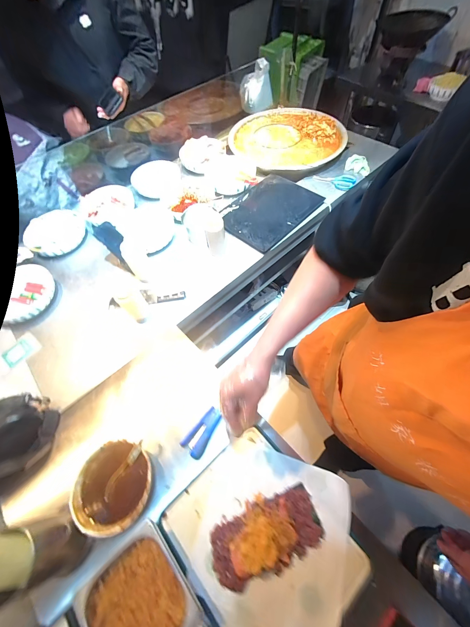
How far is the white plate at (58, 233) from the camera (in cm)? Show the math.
Opposite edges: (23, 233), (86, 233)
Real size ~ 25.5 cm
Size in pixels = 86 - 23 = 63 px
Focal length ~ 240 px
Distance from the camera = focal length * real size / size in pixels = 240 * 25.5 / 63 = 97.1 cm
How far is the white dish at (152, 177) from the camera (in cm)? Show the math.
Opposite edges: (130, 179), (181, 179)
Real size ~ 24.2 cm
Size in pixels = 181 - 130 = 51 px
Distance from the camera = focal length * real size / size in pixels = 240 * 24.2 / 51 = 113.9 cm
